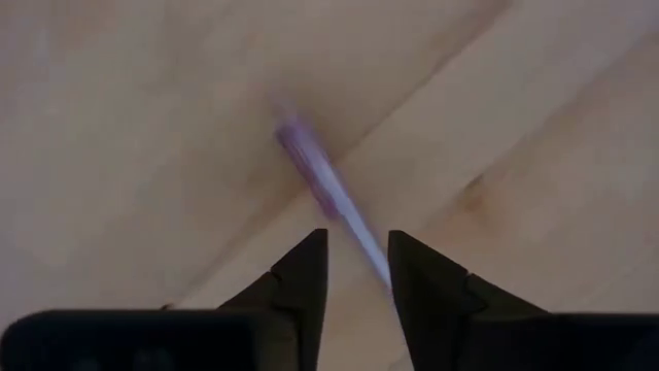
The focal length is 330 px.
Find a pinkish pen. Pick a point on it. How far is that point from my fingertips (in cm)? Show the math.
Where the fingertips would meet: at (362, 247), depth ≈ 11.0 cm
Pinkish pen: at (324, 198), depth ≈ 14.4 cm
Forward = object depth − fingertip depth = 14.4 − 11.0 = 3.4 cm
Right of the fingertips ≈ -1.3 cm
Down from the fingertips ≈ -1.5 cm
Straight-line distance = √(forward² + right² + down²) = √(3.4² + (-1.3)² + (-1.5)²) = 3.9 cm
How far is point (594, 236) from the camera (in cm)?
16.6
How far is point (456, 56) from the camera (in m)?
0.14
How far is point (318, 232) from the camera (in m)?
0.10
